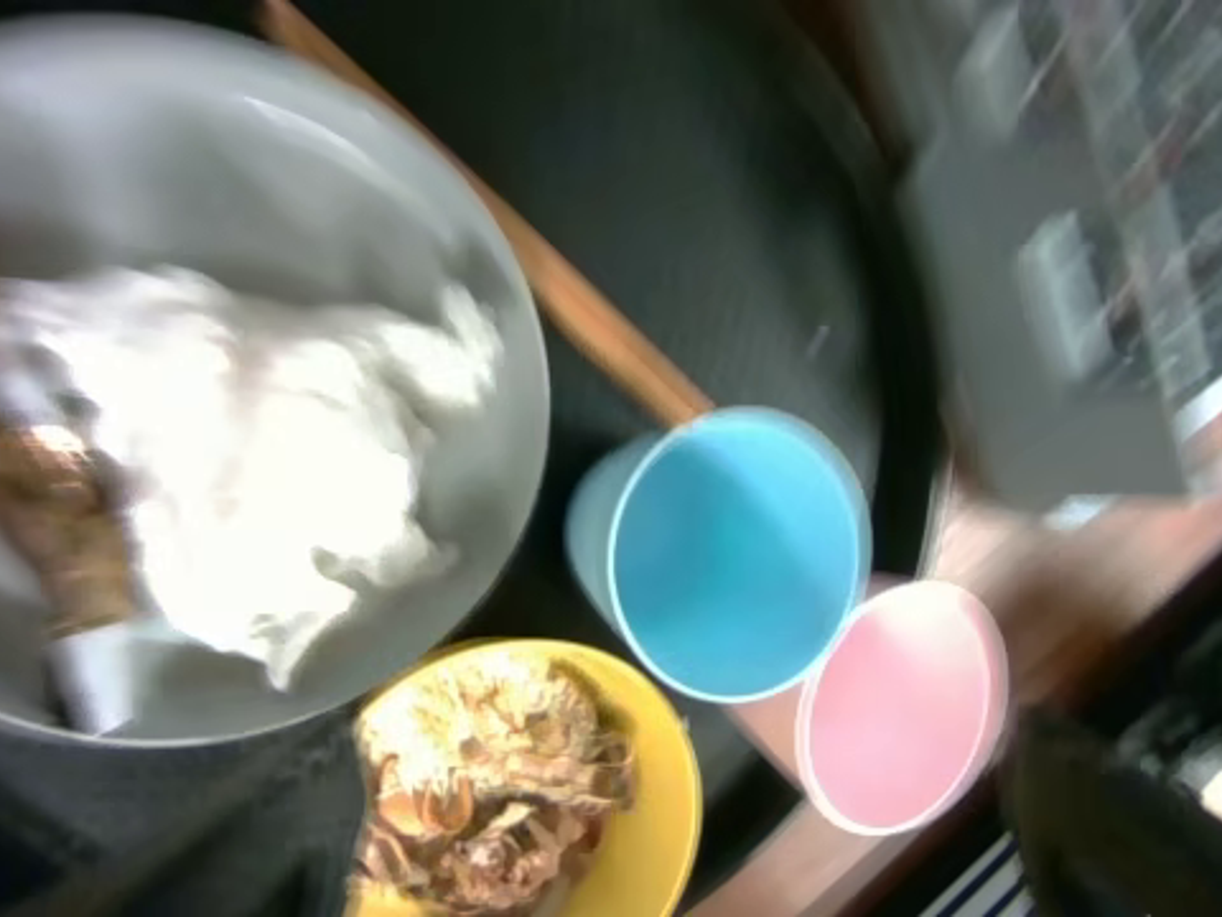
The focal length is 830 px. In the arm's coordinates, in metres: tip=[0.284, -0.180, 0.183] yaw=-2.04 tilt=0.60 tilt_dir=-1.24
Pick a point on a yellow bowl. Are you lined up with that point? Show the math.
Yellow bowl: pixel (668, 831)
Going straight down, the gripper lands at: (438, 543)
Error right in the image ~ 0.069 m
Error up in the image ~ -0.095 m
Image right, in the arm's axes = (cos(yaw), sin(yaw)) = (cos(-2.04), sin(-2.04)) = (-0.452, -0.892)
Image up, in the arm's axes = (-sin(yaw), cos(yaw)) = (0.892, -0.452)
Move = error right * image right + error up * image up = 0.069 * (-0.452, -0.892) + (-0.095) * (0.892, -0.452) = (-0.116, -0.019) m
Goal = tip + move = (0.284, -0.180) + (-0.116, -0.019) = (0.168, -0.199) m
Distance to move = sqrt((-0.116)**2 + (-0.019)**2) = 0.118 m
Lined up (within 0.02 m)? 0.118 >= 0.02, so no
